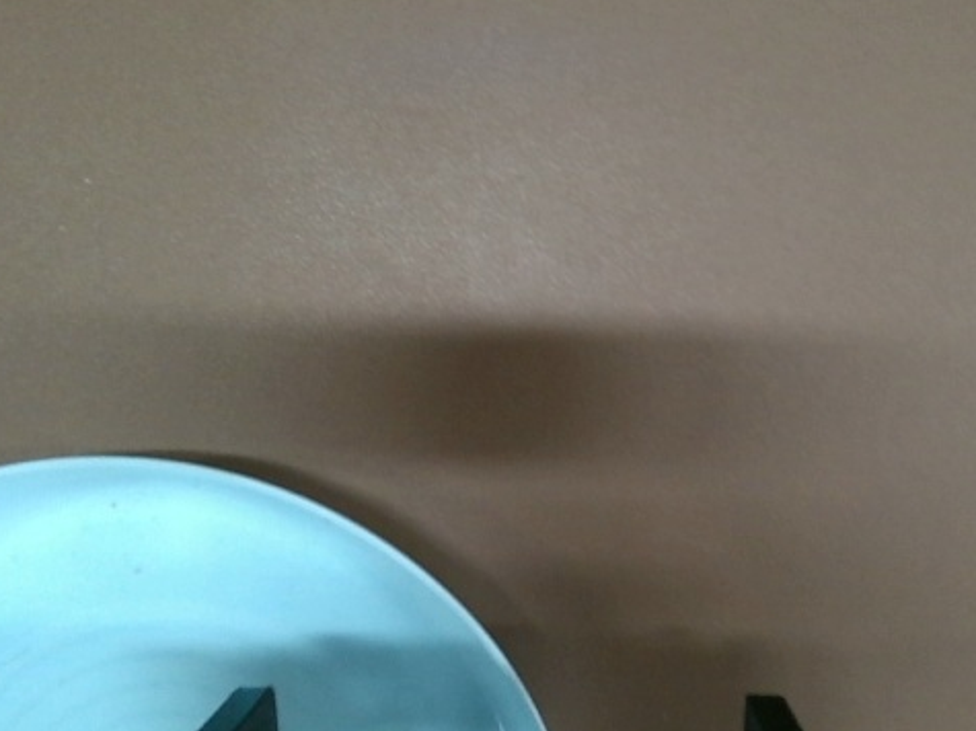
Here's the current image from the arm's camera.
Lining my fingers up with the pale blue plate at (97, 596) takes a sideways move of 92 millimeters to the left.
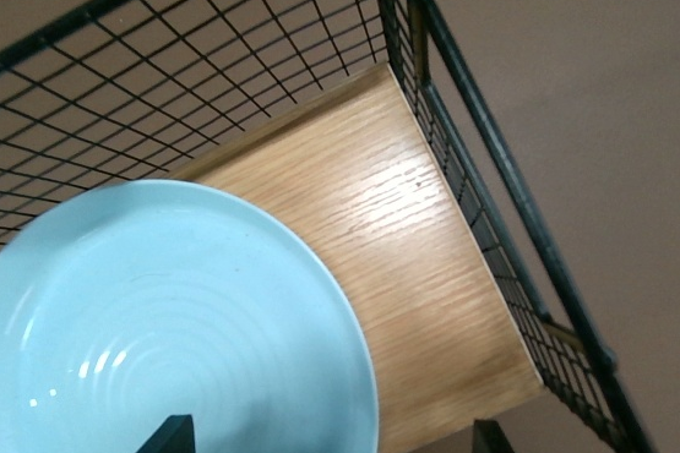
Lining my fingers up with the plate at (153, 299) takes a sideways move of 83 millimeters to the left.
